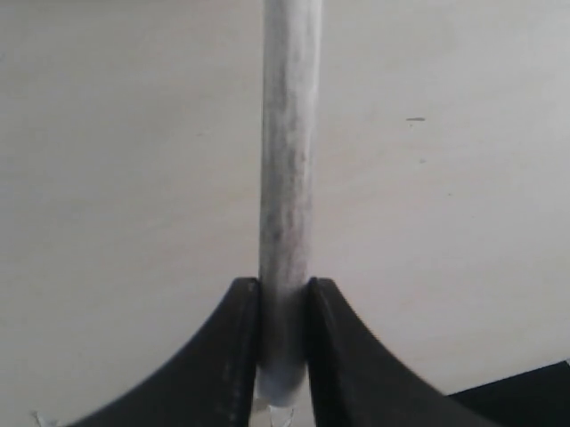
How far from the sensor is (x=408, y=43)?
33.2cm

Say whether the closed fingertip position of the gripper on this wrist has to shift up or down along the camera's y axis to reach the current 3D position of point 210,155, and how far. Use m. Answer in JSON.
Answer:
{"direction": "up", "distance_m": 0.061}

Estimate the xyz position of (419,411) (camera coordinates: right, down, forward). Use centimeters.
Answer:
(1.9, 3.1, 6.3)

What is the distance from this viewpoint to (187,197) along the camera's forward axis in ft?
1.092

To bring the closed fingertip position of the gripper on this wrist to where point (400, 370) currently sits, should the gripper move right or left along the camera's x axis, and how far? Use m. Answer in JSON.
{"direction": "right", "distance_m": 0.018}

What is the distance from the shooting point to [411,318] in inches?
13.55

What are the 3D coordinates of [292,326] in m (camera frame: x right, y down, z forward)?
(0.002, 0.034, 0.111)

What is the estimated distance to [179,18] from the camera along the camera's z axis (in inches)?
12.80

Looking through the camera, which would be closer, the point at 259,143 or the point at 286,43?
the point at 286,43

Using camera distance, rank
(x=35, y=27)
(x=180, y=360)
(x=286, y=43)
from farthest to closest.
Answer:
(x=35, y=27), (x=286, y=43), (x=180, y=360)

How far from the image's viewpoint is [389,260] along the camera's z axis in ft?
1.118

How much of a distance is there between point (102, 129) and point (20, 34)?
8.9 cm

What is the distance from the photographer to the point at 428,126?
13.24 inches

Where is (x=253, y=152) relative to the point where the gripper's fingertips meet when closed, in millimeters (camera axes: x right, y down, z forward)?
(-24, -63, 213)

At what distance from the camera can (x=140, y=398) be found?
0.064 meters

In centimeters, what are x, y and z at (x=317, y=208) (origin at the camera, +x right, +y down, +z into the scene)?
(2.6, 1.1, 33.6)

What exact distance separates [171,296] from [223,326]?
0.264 metres

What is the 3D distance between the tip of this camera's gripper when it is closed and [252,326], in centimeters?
2.8

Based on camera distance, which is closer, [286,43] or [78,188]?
[286,43]

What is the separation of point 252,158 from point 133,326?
15.8 centimetres

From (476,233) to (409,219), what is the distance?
0.177 ft

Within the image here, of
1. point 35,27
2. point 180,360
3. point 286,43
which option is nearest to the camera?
point 180,360

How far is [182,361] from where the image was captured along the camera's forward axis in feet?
0.250

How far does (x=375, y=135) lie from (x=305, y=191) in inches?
9.43

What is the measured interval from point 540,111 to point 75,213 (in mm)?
361

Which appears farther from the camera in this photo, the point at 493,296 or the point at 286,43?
the point at 493,296

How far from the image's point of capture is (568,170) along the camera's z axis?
34.2cm
